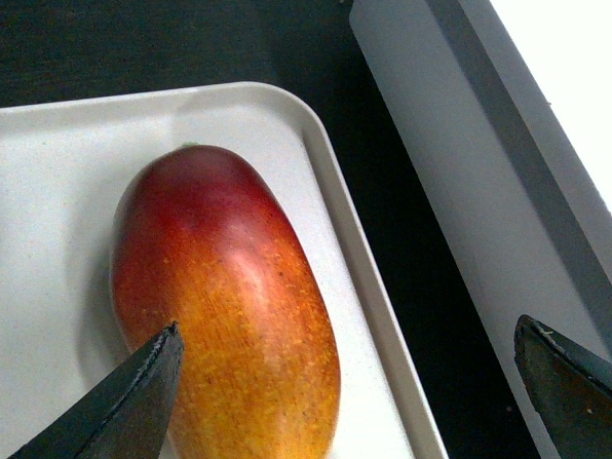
Is the spot at (418, 136) out past 400mm from the camera? Answer yes or no. Answer: no
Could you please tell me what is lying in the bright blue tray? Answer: The tray is off-white, not blue; it holds a reddish fruit.
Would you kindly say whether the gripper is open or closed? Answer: Open
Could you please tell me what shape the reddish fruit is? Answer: Oval
Who's farther from the camera here, the spot at (21, 380) or the spot at (224, 440)? Answer: the spot at (21, 380)
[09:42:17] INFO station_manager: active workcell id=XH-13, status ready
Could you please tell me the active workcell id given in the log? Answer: XH-13
Does the camera see the spot at (437, 409) at a greater distance than the dark red mango near (229, 310)? Answer yes or no. Answer: yes
From the camera, how far is the spot at (214, 135)? A rough figure will do. Answer: 190mm
